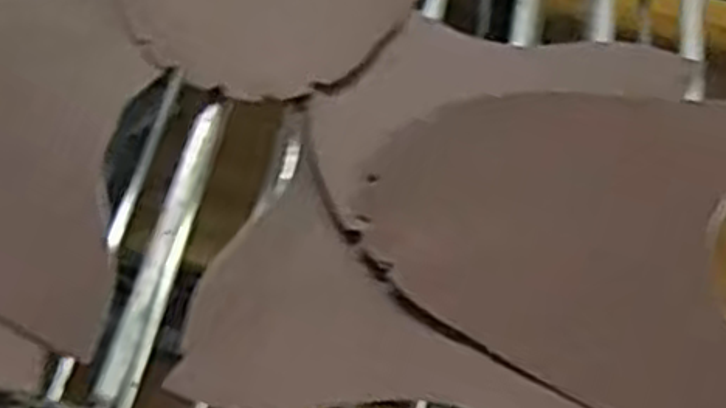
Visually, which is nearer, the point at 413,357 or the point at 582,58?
the point at 413,357

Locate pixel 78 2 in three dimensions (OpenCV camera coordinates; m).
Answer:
(-0.184, -0.130, 0.676)

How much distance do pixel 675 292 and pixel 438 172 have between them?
145 mm

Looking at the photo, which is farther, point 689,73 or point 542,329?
point 689,73

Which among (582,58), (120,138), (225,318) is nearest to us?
(225,318)

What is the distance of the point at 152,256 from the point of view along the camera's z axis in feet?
1.842

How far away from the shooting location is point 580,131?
64.5 cm

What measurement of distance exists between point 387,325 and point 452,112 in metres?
0.153

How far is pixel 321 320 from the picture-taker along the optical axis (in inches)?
21.39

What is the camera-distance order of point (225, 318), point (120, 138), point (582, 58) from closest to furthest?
point (225, 318), point (120, 138), point (582, 58)

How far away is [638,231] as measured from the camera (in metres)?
0.604

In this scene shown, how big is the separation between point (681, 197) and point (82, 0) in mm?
391

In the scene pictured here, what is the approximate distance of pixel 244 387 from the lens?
52.3 cm

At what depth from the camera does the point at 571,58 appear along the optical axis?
683 mm

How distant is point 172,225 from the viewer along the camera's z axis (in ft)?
1.914

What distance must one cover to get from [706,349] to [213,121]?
0.303 m

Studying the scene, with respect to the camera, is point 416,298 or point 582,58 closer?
point 416,298

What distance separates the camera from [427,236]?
22.90 inches

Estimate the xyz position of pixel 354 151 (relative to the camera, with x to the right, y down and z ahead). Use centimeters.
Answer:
(-0.5, -3.0, 61.0)

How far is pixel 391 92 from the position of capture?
0.642 m

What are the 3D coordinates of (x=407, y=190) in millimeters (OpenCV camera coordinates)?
(25, -8, 598)

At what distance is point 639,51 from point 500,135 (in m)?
0.127

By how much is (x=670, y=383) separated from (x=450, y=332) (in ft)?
0.377
